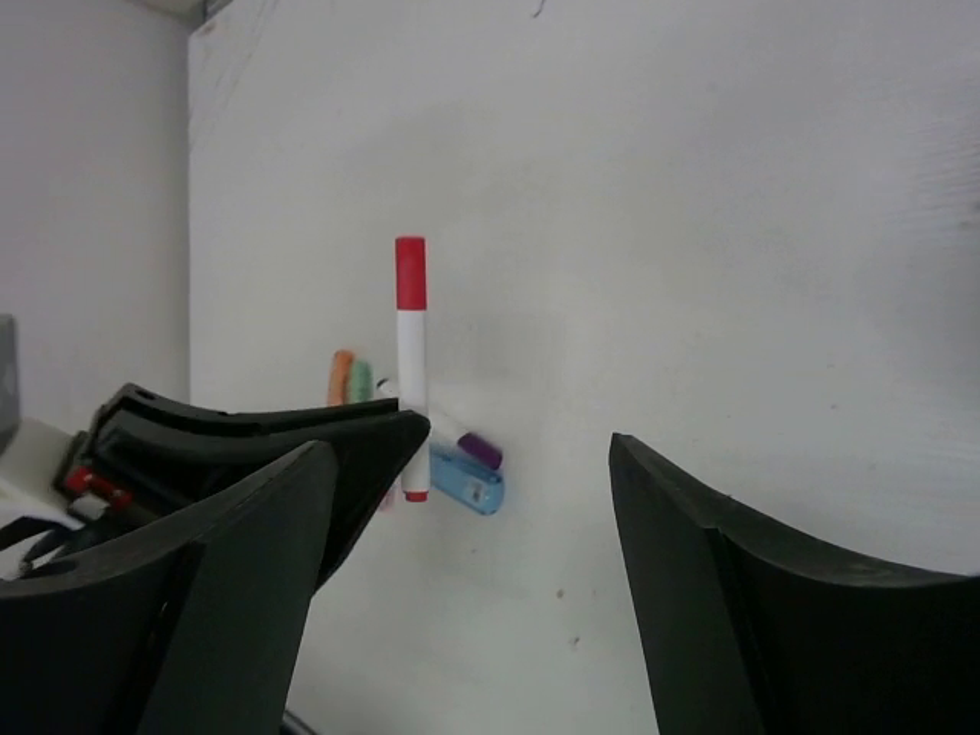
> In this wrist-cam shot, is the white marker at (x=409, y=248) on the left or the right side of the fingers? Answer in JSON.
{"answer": "left"}
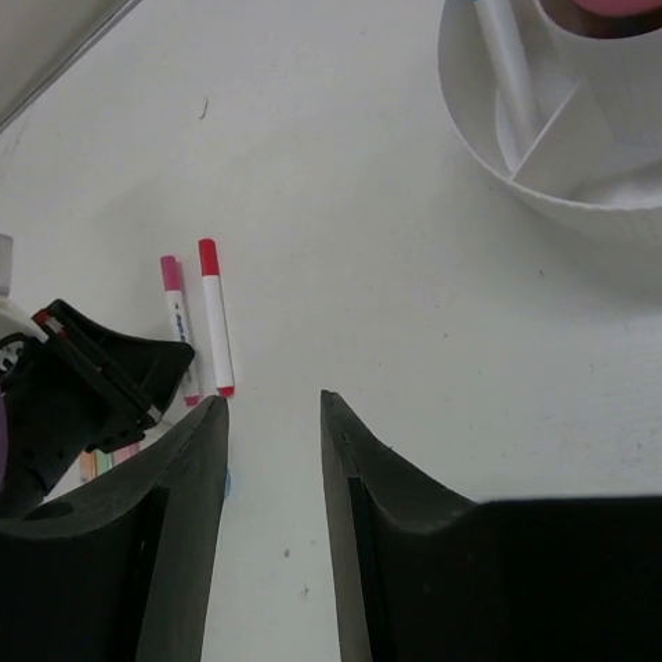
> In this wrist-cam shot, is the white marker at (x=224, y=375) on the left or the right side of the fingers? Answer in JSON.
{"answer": "left"}
